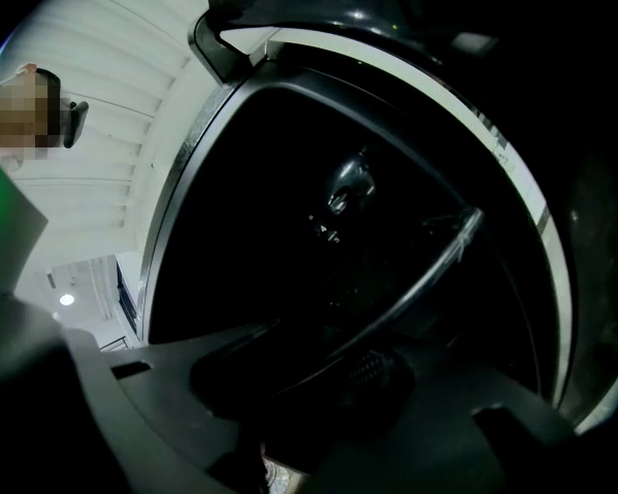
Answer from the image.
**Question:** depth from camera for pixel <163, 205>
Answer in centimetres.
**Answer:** Pixel <163, 205> sits about 8.2 cm away.

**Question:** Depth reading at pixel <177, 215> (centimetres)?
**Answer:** Approximately 8.0 cm.

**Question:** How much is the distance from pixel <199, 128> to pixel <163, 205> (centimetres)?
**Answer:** My estimate is 5.8 cm.

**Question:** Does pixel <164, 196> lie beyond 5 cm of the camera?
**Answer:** yes

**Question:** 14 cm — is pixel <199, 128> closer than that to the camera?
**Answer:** yes

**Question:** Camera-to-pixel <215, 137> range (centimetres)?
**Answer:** Approximately 6.7 cm.

